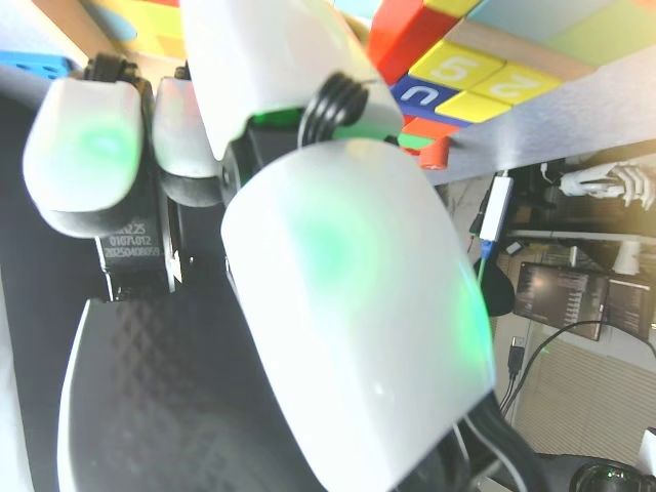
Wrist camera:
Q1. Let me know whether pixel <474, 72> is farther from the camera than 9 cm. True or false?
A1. True.

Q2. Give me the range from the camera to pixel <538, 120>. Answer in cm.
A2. 27.7 cm.

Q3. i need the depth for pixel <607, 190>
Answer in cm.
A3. 86.0 cm.

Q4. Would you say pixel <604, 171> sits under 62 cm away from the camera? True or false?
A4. False.

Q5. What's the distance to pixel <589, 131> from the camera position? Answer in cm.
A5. 27.9 cm.

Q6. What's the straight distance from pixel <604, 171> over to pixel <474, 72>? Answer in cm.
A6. 98.3 cm.

